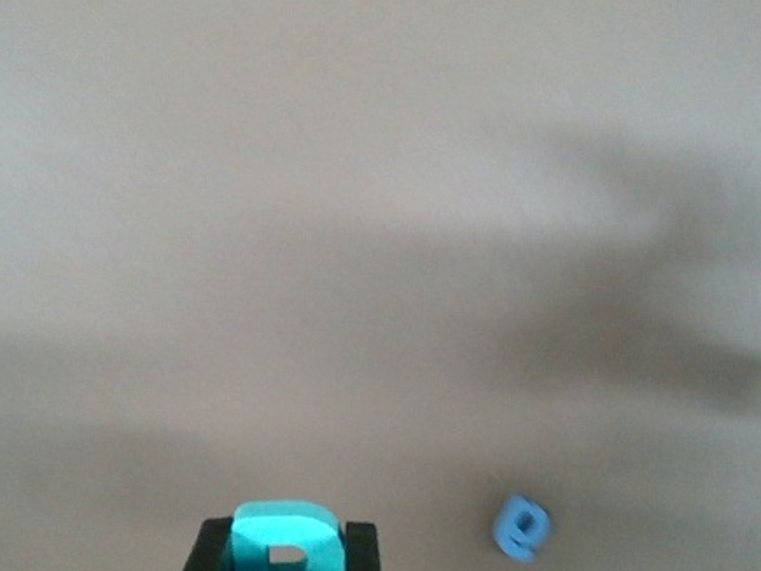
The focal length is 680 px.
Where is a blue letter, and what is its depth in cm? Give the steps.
Pixel: (520, 529)
Endpoints: (506, 553), (536, 503)
Size in the image = √((536 - 506)² + (553 - 503)²) = 58 px
Physical size ≈ 3.3 cm
Depth = focal length × physical size / size in the image = 680 × 3.3 / 58 = 38.7 cm
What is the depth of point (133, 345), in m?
0.383
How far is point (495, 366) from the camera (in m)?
0.384
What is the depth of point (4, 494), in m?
0.388
